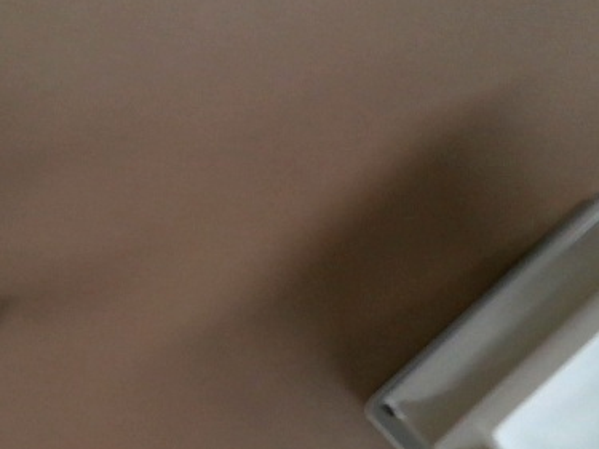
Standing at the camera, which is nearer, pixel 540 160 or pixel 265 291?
pixel 265 291

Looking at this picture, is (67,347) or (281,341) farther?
(281,341)

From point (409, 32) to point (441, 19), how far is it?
0.025 metres

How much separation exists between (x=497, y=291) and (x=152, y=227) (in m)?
0.297

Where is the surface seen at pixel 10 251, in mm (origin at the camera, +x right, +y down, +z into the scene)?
(-172, 16, 351)

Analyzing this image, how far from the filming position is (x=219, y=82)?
1.246ft

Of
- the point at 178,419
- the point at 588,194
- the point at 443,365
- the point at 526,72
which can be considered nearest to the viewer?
the point at 178,419

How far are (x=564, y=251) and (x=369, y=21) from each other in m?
0.257

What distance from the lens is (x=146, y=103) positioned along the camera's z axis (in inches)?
14.29

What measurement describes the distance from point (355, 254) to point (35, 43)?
25.9 centimetres

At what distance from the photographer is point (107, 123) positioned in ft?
1.169

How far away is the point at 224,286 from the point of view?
0.425m

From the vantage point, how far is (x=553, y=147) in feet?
1.703

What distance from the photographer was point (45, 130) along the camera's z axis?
341 millimetres

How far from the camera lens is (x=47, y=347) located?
0.378 meters

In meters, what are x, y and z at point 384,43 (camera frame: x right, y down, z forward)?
(0.053, -0.117, 0.423)

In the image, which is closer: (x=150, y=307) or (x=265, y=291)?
(x=150, y=307)

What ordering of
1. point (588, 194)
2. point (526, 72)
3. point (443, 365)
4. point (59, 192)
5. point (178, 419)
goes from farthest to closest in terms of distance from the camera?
point (588, 194)
point (443, 365)
point (526, 72)
point (178, 419)
point (59, 192)

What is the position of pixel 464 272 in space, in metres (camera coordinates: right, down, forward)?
(0.132, 0.040, 0.521)

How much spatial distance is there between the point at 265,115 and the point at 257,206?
0.197ft

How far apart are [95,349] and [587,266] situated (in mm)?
395

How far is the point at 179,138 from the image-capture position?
37.9cm

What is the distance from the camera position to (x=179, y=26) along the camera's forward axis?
35.9 cm
